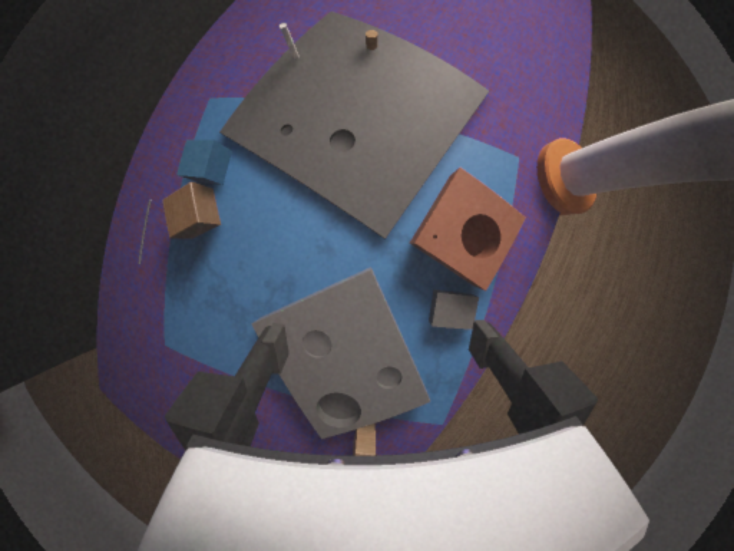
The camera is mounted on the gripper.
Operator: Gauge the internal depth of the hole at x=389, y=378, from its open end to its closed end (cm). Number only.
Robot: 0.6
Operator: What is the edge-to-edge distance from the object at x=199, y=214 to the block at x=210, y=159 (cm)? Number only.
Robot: 0.6
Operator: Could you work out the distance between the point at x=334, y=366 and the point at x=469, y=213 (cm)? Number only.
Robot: 18.8
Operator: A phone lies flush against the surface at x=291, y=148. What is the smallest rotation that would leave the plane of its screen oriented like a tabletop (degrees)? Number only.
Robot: 0
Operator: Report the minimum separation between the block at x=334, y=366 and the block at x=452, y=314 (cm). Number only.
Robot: 3.0
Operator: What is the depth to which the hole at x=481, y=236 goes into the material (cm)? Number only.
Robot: 3.0
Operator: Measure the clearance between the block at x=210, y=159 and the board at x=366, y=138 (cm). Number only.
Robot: 1.0
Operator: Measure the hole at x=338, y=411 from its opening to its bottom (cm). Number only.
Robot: 1.6
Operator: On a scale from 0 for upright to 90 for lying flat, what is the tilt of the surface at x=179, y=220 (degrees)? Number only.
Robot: 89
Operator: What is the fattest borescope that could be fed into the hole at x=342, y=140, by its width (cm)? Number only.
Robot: 2.5
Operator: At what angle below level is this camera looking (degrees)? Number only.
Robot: 83
